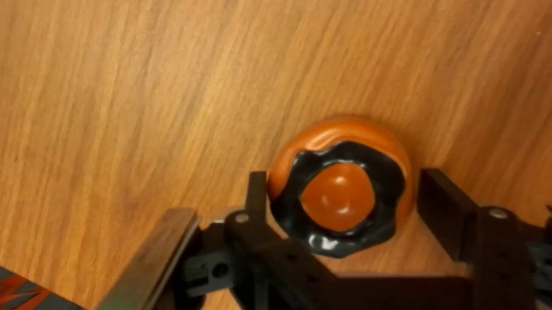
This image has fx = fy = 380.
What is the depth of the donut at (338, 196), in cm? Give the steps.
Actual span: about 5.4 cm
Edges: (316, 123), (363, 248)
Span in the image = sqrt((363 - 316)^2 + (248 - 123)^2) = 134 px
Depth = focal length * actual span / span in the image = 380 * 5.4 / 134 = 15.3 cm
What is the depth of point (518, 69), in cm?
15.2
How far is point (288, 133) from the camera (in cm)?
17.6
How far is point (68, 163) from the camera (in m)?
0.202
